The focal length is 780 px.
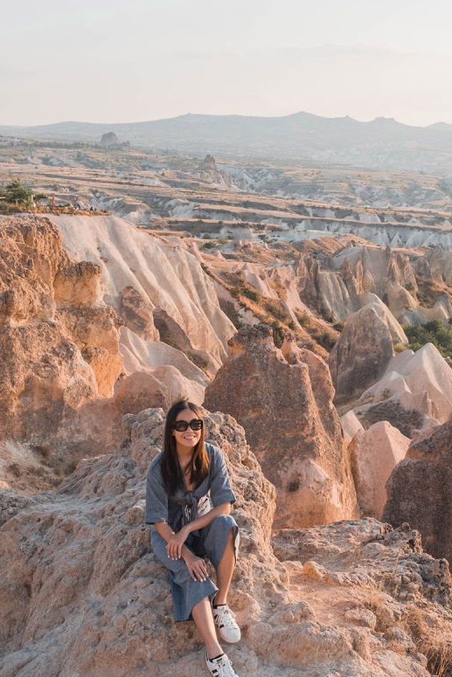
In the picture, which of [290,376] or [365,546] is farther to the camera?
[290,376]

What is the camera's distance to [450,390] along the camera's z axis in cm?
2181

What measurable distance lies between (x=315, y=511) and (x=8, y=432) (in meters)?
4.98

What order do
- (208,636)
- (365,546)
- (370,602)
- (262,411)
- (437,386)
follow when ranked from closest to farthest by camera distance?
(208,636)
(370,602)
(365,546)
(262,411)
(437,386)

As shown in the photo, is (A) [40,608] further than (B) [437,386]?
No

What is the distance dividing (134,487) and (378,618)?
6.44 feet

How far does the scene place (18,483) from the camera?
11.7 metres

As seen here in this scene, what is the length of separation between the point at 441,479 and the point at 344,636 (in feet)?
19.3

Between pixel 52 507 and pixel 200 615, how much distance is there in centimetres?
213

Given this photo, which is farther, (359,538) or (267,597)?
(359,538)

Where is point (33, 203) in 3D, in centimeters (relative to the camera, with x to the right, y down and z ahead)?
(-1224, -862, 4972)

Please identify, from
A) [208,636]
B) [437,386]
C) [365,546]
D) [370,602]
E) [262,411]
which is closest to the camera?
[208,636]

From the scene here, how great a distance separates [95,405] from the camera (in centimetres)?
1362

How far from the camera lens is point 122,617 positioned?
14.6ft

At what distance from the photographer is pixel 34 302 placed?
13.2 metres

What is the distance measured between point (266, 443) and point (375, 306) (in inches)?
986

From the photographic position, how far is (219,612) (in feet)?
14.2

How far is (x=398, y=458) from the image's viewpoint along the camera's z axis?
44.1 feet

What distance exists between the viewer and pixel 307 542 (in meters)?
6.92

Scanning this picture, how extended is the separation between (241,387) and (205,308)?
24990 millimetres

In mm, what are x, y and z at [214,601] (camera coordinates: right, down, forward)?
(-64, 1488, 4390)

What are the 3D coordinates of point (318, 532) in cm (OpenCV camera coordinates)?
(89, 186, 745)

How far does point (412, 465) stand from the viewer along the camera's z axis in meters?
10.1
